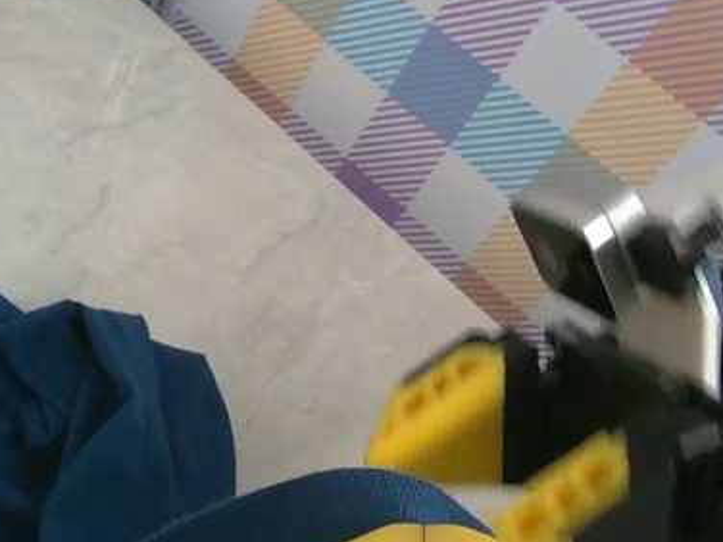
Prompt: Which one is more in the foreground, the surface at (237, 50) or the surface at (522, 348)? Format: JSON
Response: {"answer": "surface at (522, 348)"}

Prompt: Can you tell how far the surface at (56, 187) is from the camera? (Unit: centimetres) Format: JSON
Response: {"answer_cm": 55.5}

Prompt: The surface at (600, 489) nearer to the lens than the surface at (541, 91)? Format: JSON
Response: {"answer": true}

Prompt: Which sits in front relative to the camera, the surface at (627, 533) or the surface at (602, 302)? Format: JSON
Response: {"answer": "surface at (627, 533)"}

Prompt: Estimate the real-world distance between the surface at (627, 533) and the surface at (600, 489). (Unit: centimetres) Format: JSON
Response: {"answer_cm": 1.6}

